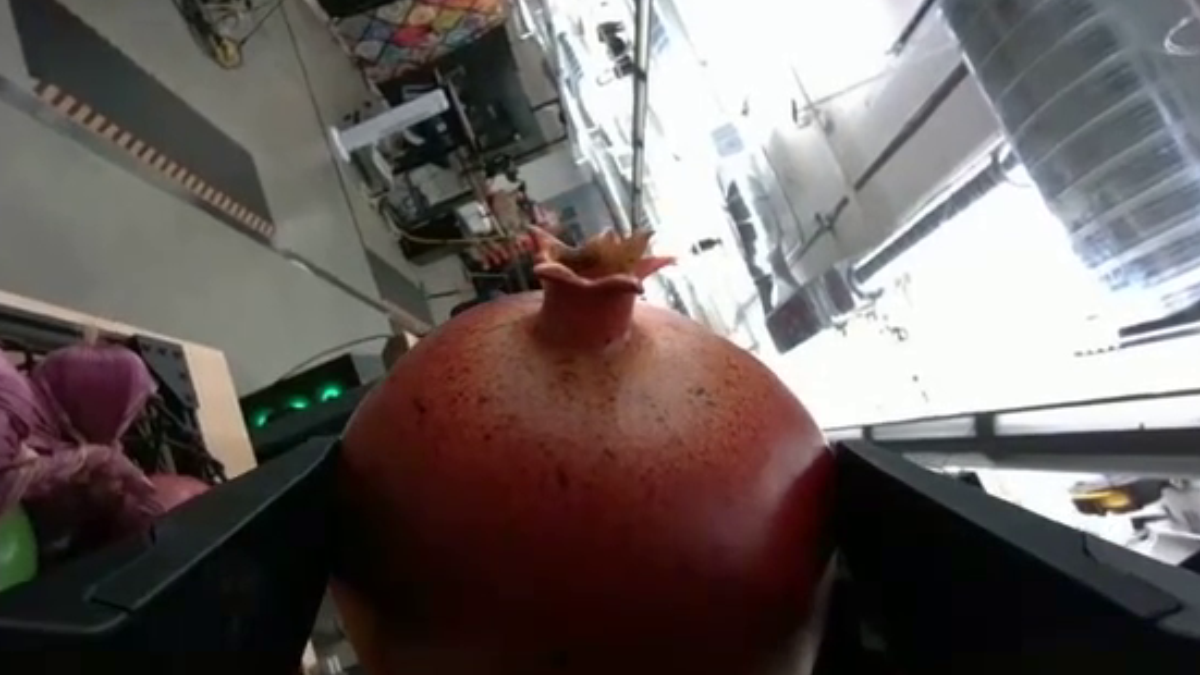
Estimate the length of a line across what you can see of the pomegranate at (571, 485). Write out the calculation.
Physical size: about 6.5 cm
Endpoints: (343, 485), (830, 485)
Apparent size = 830 - 343 = 487 px
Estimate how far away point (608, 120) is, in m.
5.754
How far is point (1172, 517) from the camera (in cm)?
259.1
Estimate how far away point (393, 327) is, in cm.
457.0
